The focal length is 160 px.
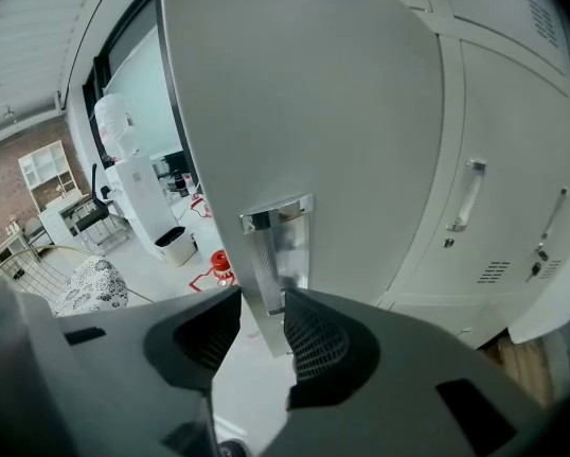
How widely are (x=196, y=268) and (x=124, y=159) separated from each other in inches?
38.38

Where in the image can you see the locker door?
(300, 84)

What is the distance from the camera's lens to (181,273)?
3.436 feet

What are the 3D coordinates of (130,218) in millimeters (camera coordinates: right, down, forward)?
(-1222, -46, 932)

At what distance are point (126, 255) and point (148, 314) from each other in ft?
6.662

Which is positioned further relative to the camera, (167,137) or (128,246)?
(128,246)

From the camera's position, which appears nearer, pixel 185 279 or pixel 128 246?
pixel 185 279

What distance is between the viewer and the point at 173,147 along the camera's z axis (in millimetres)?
1194

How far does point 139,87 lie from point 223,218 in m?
2.136

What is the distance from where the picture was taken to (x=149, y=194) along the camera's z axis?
940 millimetres

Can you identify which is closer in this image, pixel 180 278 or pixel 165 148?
pixel 180 278

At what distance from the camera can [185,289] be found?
3.042 feet

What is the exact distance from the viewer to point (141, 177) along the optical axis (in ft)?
2.791

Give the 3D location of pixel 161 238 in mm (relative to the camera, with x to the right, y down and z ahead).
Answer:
(-996, 100, 1075)

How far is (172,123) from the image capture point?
3.371 feet

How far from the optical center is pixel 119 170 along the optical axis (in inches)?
27.02

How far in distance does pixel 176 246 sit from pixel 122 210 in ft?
1.920

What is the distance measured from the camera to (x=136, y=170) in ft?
2.629
